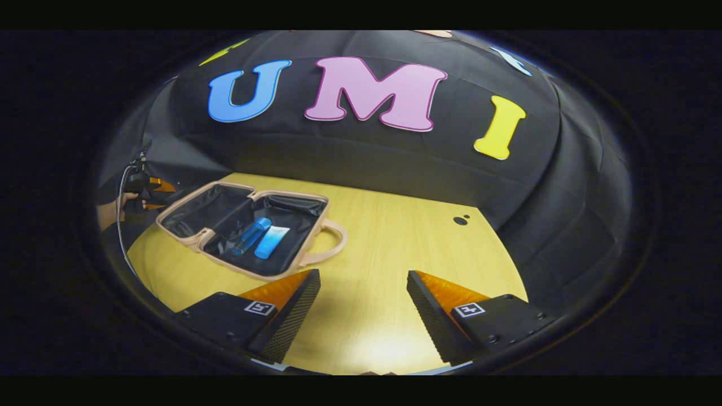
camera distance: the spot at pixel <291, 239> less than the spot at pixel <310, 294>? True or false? False.
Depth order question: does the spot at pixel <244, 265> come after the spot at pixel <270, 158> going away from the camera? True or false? False.
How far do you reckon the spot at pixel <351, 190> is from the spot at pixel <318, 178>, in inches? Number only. 5.2
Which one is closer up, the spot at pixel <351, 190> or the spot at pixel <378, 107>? spot at pixel <378, 107>
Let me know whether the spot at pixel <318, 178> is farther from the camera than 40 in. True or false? False.
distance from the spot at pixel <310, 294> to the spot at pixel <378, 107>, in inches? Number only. 18.8
